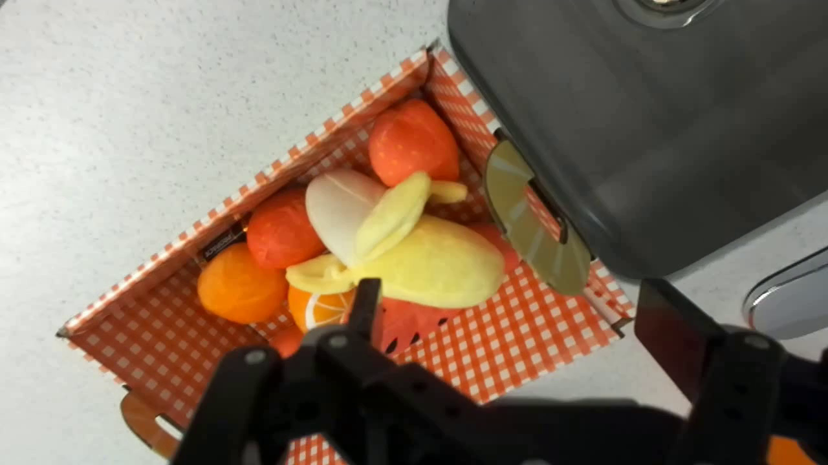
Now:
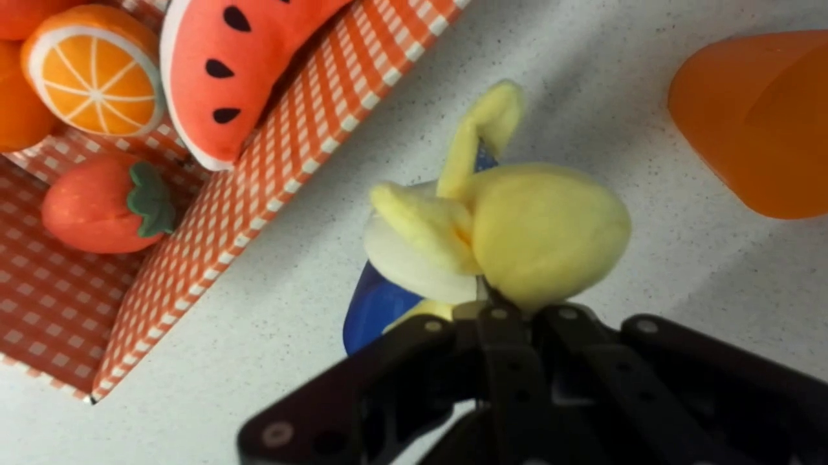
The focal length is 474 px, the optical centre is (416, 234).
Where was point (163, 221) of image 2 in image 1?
hidden
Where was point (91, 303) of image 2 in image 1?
hidden
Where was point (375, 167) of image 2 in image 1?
hidden
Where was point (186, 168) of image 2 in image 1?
hidden
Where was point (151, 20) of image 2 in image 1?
hidden
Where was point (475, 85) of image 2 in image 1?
hidden
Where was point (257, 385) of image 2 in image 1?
out of view
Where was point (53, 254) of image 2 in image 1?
hidden
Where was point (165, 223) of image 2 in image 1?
hidden
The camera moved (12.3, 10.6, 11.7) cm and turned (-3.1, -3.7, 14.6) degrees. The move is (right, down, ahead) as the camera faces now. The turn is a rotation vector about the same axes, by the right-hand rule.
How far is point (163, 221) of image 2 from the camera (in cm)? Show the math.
In image 1: hidden, so can't triangulate
Estimated depth ≈ 24.8 cm
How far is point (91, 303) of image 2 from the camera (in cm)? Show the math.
In image 1: hidden, so can't triangulate
Estimated depth ≈ 24.8 cm
